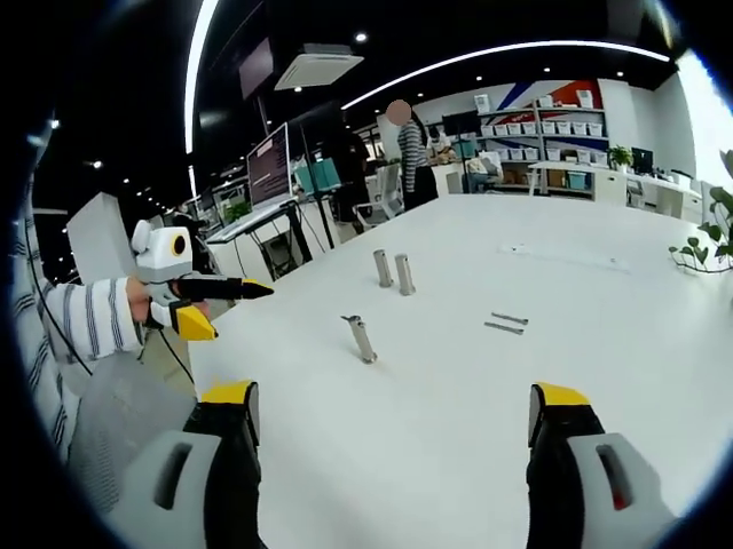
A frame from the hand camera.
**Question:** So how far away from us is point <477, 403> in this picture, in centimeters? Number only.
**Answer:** 19.3

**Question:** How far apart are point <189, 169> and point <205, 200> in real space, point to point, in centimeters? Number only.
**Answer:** 87.8

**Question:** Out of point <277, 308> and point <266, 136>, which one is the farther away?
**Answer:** point <266, 136>

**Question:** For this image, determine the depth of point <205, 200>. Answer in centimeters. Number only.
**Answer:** 381.4

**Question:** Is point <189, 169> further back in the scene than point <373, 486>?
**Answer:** yes

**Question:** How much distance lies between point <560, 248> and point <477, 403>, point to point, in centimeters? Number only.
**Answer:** 39.7

